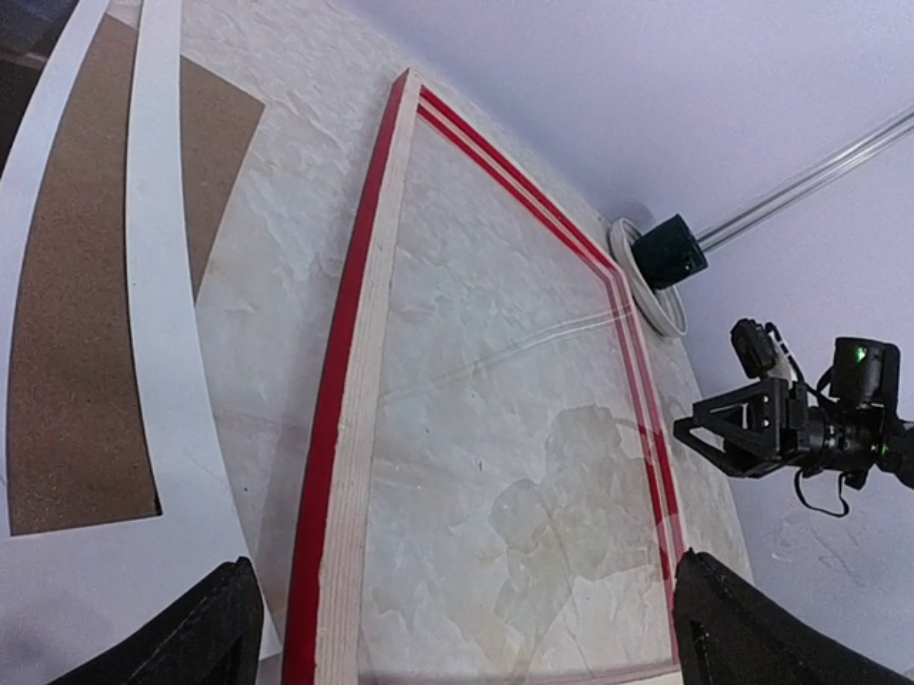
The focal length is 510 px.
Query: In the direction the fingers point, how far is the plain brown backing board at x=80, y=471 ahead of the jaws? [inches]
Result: Roughly 0.9 inches ahead of the tips.
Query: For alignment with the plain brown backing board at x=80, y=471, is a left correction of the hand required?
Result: Yes.
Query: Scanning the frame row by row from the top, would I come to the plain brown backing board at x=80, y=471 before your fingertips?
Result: Yes.
